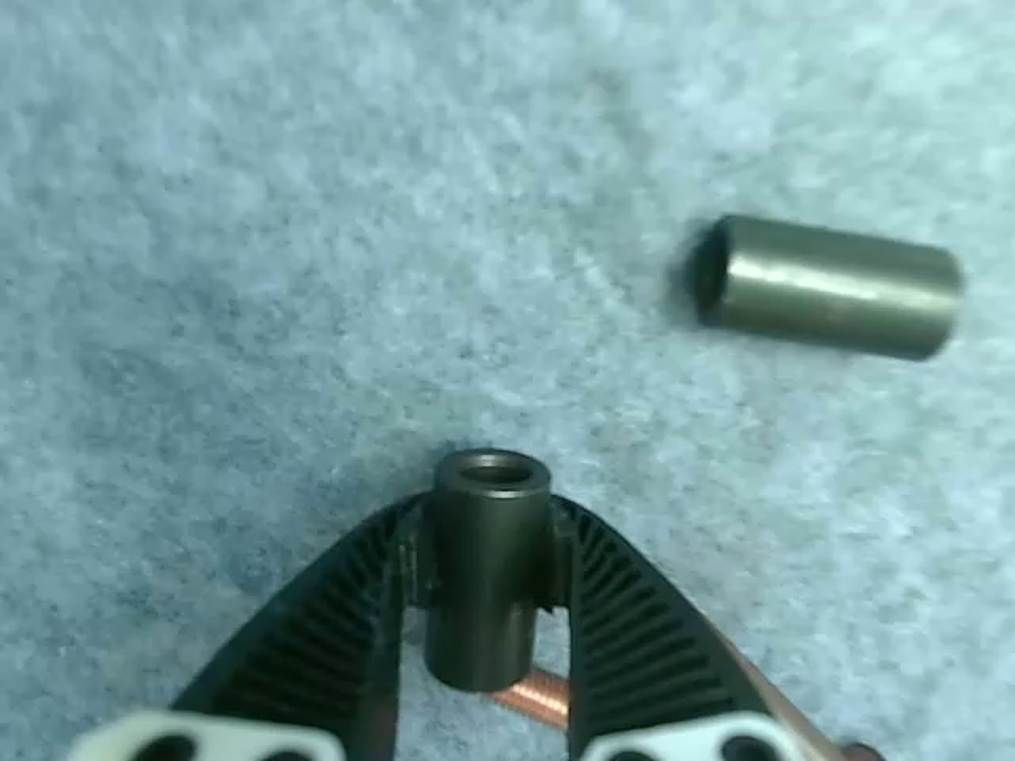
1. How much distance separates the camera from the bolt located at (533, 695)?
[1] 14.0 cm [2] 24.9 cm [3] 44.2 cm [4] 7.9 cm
1
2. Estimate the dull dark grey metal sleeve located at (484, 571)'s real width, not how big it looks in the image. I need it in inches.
0.6 in
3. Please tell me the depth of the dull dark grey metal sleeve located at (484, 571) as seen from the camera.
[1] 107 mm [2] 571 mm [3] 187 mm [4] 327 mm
1
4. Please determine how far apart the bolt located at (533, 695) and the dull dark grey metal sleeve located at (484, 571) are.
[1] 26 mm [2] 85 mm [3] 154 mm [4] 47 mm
4
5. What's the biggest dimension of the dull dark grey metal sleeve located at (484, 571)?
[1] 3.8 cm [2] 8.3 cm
1
